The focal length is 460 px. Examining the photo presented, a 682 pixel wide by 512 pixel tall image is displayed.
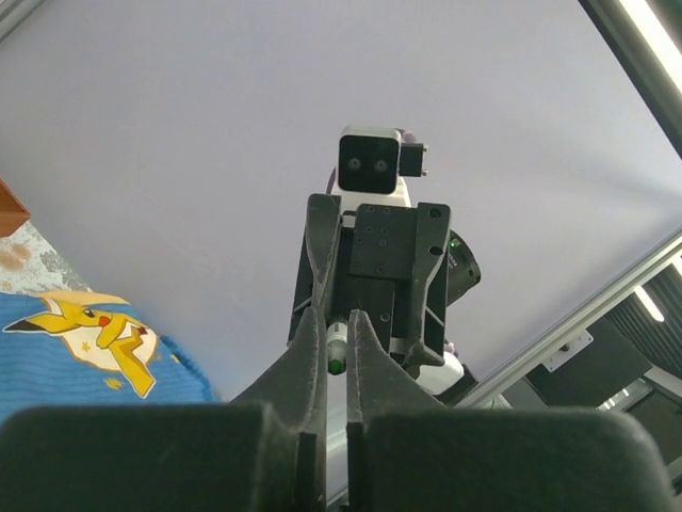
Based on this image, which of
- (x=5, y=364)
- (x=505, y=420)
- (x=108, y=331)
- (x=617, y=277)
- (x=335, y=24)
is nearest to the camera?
(x=505, y=420)

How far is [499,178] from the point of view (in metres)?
0.82

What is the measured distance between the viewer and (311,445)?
43 millimetres

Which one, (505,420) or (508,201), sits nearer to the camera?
(505,420)

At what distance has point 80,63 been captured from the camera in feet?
2.61

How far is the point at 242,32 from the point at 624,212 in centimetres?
75.6

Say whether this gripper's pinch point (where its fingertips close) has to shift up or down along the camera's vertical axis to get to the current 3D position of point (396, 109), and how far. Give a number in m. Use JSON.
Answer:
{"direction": "up", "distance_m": 0.278}

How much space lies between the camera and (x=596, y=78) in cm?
78.9

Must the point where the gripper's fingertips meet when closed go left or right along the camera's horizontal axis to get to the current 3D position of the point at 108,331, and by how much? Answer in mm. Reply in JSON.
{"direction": "left", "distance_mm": 353}

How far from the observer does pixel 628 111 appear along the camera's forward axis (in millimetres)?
797

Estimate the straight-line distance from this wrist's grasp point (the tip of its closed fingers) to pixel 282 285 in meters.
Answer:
0.71

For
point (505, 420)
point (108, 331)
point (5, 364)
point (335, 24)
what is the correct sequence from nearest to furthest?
point (505, 420) < point (5, 364) < point (108, 331) < point (335, 24)

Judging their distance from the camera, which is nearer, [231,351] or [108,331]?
[108,331]

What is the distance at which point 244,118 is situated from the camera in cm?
81.2

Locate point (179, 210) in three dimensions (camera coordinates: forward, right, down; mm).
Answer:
(829, -291, -81)

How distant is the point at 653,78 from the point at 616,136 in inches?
83.95

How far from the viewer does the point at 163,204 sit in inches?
32.56

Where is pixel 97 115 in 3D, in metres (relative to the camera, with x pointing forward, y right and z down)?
(0.807, -0.427, -0.246)

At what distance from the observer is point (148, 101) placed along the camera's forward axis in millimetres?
806

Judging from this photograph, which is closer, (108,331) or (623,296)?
(108,331)

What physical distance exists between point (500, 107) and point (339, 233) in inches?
25.21

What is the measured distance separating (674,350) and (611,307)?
447.7 centimetres

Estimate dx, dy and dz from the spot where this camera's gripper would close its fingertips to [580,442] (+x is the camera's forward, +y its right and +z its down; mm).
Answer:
(-117, 17, -7)

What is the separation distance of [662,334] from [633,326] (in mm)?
442

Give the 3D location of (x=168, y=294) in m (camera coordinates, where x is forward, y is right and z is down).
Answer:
(0.845, -0.316, 0.072)

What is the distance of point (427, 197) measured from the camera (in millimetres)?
822

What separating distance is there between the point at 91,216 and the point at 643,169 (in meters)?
1.00
